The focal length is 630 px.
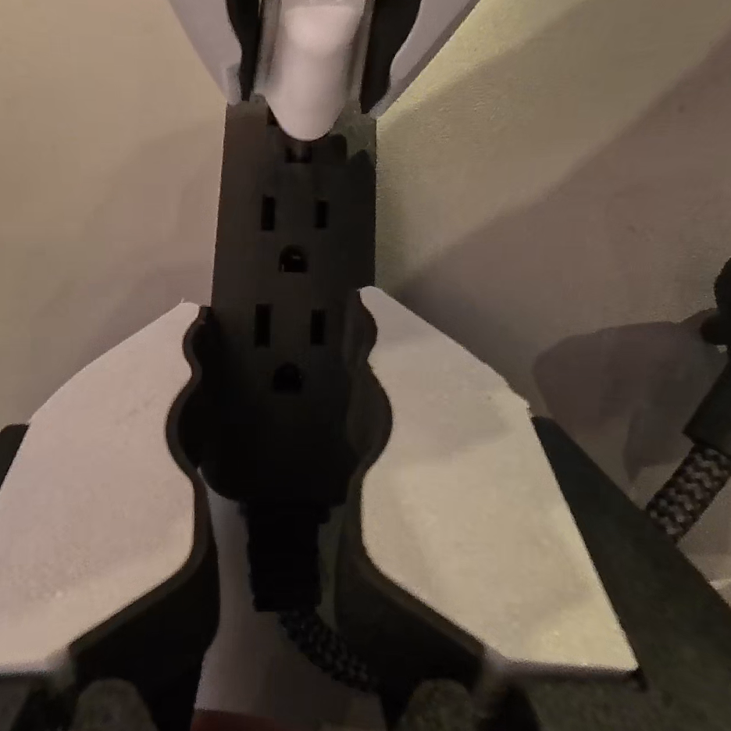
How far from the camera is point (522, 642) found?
0.220ft

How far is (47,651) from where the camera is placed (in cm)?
5.9

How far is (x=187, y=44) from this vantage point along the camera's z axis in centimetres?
18.6

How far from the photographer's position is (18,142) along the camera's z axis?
17.3cm

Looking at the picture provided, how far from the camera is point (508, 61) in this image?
19.3 cm

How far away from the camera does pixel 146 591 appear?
2.59 inches

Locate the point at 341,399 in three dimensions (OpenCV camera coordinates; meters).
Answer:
(-0.007, 0.008, 0.141)

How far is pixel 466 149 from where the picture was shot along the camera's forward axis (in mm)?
185

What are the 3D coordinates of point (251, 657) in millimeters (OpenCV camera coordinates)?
(-29, 69, 148)

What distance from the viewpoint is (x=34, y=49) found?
7.11 inches

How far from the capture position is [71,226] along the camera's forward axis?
0.553ft

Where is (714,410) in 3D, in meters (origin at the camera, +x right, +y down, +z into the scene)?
(0.070, 0.009, 0.143)
